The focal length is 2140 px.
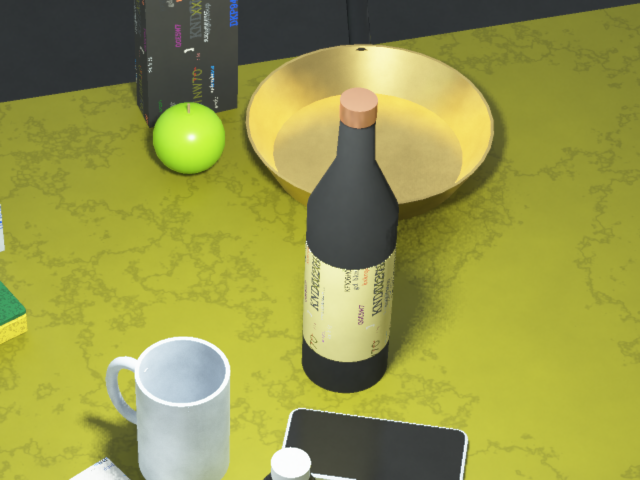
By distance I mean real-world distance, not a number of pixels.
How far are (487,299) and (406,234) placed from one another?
0.364ft

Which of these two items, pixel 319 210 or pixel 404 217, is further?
pixel 404 217

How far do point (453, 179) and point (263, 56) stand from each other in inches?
55.51

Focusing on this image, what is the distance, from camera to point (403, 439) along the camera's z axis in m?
1.82

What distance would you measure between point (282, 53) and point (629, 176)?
143.0 centimetres

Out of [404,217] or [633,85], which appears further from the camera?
[633,85]

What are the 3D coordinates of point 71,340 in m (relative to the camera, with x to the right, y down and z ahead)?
(-0.221, 0.089, 1.905)

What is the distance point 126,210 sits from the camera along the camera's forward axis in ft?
6.66

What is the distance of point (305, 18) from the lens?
3520 mm

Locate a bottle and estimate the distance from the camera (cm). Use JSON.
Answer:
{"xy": [350, 258], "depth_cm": 175.7}

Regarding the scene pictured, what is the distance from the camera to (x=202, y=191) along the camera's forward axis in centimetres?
205.4

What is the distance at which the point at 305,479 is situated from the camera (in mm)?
1640

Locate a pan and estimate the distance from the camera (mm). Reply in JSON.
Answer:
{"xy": [412, 120], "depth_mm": 2134}

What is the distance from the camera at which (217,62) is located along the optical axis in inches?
82.47

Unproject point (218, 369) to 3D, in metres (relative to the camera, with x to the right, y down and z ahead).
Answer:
(-0.084, 0.107, 1.763)

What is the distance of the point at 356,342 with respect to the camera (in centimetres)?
182.6

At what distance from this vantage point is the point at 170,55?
2.07 m

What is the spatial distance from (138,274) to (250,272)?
103mm

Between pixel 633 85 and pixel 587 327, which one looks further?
pixel 633 85
